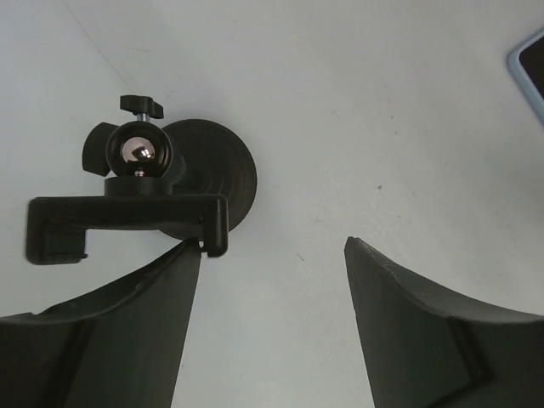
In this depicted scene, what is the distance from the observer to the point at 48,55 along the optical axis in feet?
0.978

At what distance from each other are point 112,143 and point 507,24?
1.325ft

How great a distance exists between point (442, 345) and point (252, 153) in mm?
269

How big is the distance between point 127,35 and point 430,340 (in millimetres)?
345

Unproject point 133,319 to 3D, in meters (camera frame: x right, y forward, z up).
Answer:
(-0.036, 0.083, -0.028)

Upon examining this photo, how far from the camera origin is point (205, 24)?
0.312 metres

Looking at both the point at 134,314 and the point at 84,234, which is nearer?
the point at 134,314

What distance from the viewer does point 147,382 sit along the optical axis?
0.302ft

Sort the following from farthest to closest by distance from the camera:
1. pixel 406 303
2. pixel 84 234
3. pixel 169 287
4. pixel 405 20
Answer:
pixel 405 20
pixel 84 234
pixel 169 287
pixel 406 303

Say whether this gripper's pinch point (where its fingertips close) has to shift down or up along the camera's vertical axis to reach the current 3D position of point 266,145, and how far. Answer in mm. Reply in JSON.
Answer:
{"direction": "up", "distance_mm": 76}

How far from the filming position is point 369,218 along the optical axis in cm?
32.7

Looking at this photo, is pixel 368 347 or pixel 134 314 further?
pixel 368 347

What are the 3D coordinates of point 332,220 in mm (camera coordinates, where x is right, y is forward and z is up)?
(56, 323, -13)

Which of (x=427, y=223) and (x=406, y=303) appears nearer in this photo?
(x=406, y=303)

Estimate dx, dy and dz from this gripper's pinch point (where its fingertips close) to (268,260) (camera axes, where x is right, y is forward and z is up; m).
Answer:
(-0.005, 0.168, -0.034)

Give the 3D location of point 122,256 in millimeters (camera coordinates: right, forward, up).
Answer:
(-140, 304, -46)

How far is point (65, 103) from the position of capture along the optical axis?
0.300m

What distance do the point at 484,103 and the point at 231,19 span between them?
0.267 meters

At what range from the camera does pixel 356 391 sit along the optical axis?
0.325 m

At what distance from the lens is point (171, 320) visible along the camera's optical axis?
0.112 metres

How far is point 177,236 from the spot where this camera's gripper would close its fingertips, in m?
0.177

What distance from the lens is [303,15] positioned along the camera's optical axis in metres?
0.320

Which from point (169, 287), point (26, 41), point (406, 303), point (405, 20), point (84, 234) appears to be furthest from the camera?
point (405, 20)

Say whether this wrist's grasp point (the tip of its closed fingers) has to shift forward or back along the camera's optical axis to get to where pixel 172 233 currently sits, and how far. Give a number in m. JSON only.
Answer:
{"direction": "forward", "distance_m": 0.151}

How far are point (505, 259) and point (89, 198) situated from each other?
1.250 feet

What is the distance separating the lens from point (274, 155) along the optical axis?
31.8 cm

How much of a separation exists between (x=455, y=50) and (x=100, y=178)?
370mm
